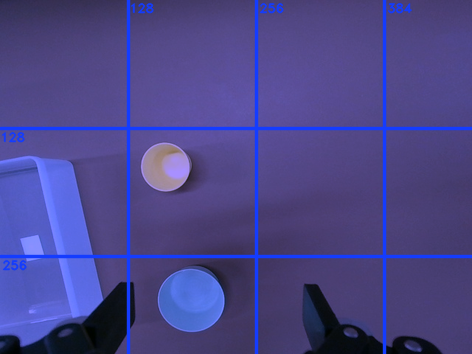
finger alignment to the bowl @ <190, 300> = 0.08m to the left / 0.20m down
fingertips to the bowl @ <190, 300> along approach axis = 0.37m
